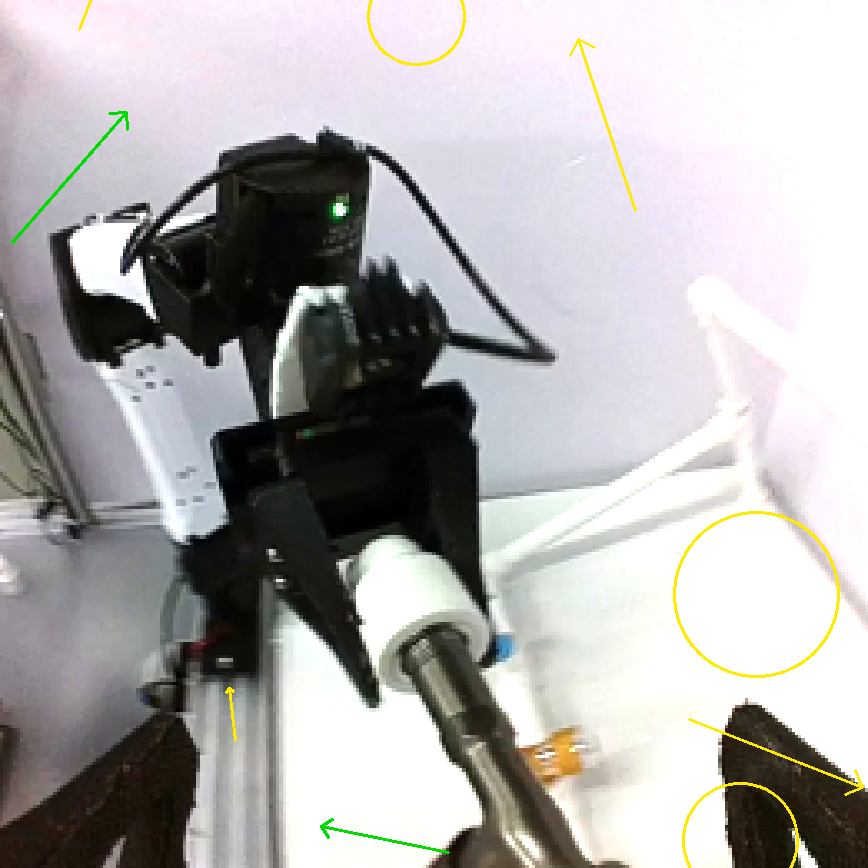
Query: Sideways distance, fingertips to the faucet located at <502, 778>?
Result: right: 0.3 inches
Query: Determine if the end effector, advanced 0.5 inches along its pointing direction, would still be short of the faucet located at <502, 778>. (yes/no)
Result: yes
